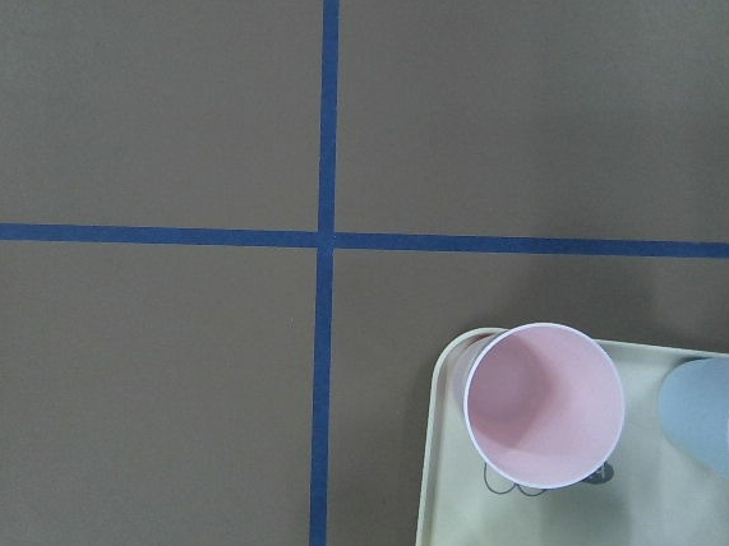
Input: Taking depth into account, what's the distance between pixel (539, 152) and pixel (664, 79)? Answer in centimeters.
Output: approximately 9.6 cm
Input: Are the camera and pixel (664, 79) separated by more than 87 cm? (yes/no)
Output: no
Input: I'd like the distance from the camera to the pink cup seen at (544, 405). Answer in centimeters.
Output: approximately 35.1 cm
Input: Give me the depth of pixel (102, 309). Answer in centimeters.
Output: approximately 35.2 cm
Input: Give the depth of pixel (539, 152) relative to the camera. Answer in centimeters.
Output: approximately 37.4 cm
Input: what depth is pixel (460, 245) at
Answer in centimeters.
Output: approximately 36.7 cm
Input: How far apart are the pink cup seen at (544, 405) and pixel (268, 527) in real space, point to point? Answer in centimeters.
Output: approximately 17.7 cm
